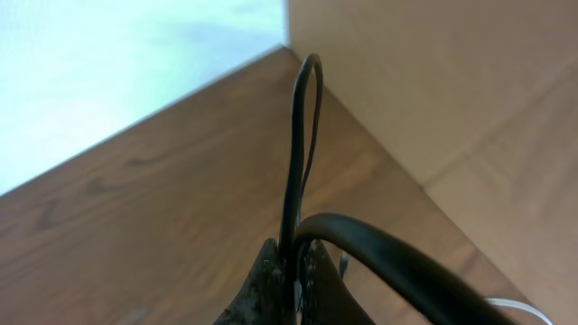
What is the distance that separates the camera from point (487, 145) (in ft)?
1.162

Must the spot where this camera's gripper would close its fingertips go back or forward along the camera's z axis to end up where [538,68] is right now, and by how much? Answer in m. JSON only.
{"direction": "forward", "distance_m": 0.168}

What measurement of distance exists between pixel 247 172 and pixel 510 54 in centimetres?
39.5

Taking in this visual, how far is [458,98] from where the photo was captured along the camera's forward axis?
1.160 ft

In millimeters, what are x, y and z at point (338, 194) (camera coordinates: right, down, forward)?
(89, 57, 503)

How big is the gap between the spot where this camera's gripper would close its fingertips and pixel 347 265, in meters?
0.390

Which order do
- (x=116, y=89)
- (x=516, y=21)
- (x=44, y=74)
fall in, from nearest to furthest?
1. (x=516, y=21)
2. (x=44, y=74)
3. (x=116, y=89)

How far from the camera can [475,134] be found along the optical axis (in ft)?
1.183

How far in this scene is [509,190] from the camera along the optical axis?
14.14 inches

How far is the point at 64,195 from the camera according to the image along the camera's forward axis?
20.09 inches

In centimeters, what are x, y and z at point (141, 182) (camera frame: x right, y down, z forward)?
(-25.8, 3.8, 51.8)

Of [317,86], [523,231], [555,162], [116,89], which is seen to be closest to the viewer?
[555,162]

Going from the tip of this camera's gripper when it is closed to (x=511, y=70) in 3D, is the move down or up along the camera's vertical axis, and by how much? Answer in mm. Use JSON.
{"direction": "up", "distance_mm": 123}

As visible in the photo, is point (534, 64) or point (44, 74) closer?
point (534, 64)

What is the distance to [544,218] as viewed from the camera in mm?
340

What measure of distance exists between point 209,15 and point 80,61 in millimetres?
206

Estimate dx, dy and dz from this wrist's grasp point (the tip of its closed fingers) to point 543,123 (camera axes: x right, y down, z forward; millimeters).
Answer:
(253, -72, 191)

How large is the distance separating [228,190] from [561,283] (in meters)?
0.482

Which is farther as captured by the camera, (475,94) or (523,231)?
(523,231)

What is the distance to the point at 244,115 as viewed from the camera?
0.575 metres

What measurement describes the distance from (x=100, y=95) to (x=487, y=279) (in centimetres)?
67.3

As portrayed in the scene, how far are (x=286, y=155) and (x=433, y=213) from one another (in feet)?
0.876

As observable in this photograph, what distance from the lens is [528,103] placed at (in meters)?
0.287

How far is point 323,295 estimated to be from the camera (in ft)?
0.202

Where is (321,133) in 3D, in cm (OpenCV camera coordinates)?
(6.6, -5.3, 55.4)

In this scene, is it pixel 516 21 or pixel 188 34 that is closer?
pixel 516 21

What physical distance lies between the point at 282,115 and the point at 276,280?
1.676 feet
